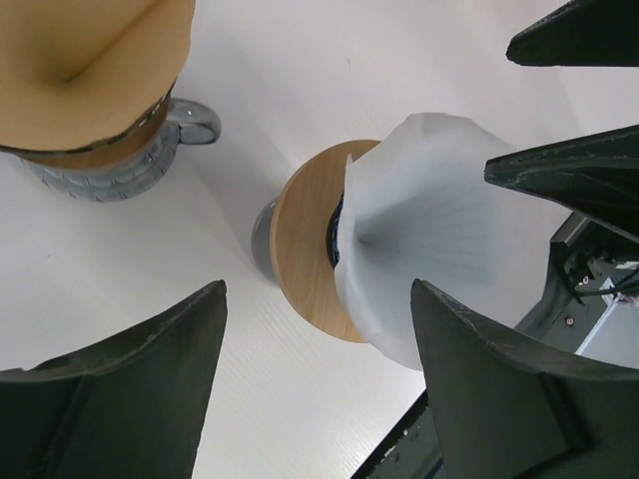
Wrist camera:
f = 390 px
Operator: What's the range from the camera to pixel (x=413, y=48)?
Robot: 16.2in.
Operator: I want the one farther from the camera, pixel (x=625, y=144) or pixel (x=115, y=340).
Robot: Pixel (x=625, y=144).
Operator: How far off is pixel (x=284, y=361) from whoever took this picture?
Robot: 14.0in.
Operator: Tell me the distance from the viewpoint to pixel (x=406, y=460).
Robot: 15.8in.
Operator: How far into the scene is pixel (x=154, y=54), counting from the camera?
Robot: 6.3in.
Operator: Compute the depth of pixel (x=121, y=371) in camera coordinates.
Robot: 2.8in.
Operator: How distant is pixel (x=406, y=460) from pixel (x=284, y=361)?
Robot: 6.9in.
